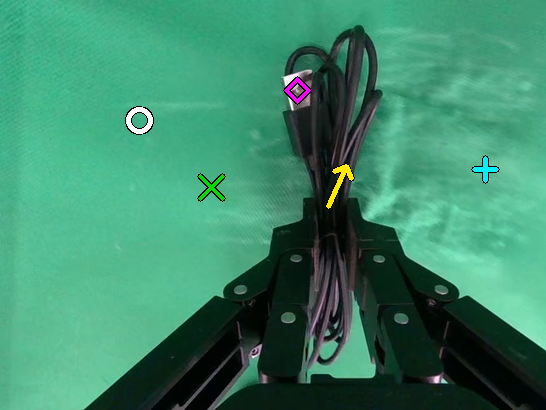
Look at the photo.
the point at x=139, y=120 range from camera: 6.4 inches
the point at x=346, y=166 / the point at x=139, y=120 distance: 3.5 inches
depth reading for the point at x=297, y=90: 5.9 inches
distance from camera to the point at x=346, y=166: 5.5 inches
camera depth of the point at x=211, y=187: 6.7 inches
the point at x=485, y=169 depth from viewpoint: 6.2 inches
